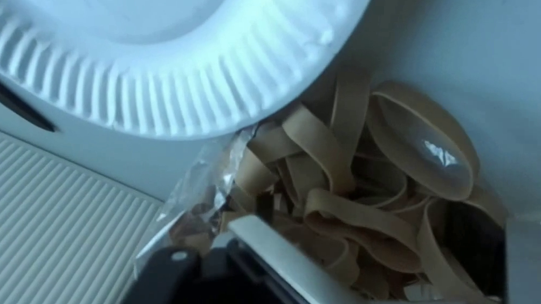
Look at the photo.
**i need the depth for the spot at pixel (216, 17)**
14.7 cm

**What is the distance between the spot at pixel (307, 158) and the spot at pixel (88, 179), measured point to point?**
21.9 cm

**Work out how far the spot at pixel (7, 274) is from the camera's viewpoint.**
25.6 cm

**Check if the spot at pixel (307, 158) is closer to camera than the spot at pixel (88, 179). True or false?**
true

**Estimate how far the spot at pixel (76, 164) lies from the spot at pixel (7, 274) in the physical scene.**
9.1 cm

**Compute the depth of the spot at pixel (76, 164) in camera coordinates.**
31.5 cm

